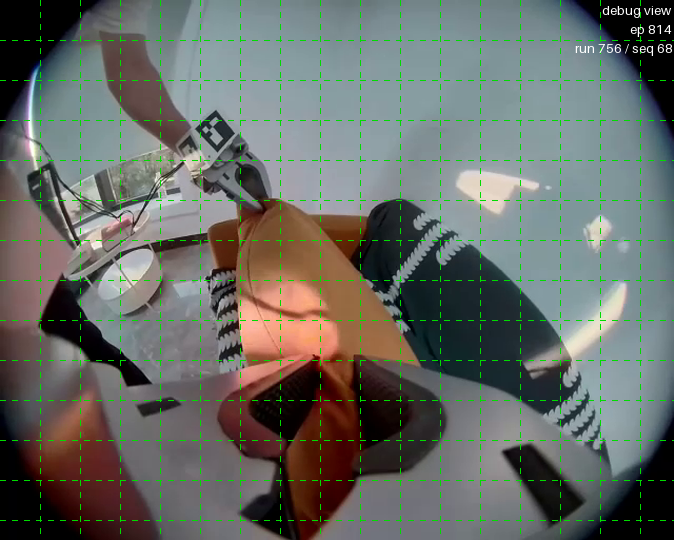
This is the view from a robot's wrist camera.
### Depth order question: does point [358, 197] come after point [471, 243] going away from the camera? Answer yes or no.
yes

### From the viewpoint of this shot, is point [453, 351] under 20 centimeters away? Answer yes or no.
no

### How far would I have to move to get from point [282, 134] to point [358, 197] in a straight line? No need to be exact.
Just about 73 centimeters.

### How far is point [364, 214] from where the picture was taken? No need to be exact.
Roughly 72 centimeters.

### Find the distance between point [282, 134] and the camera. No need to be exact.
Looks like 83 centimeters.

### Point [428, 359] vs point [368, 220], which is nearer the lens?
It's point [428, 359].

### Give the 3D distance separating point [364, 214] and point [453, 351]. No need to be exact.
65 centimeters or so.

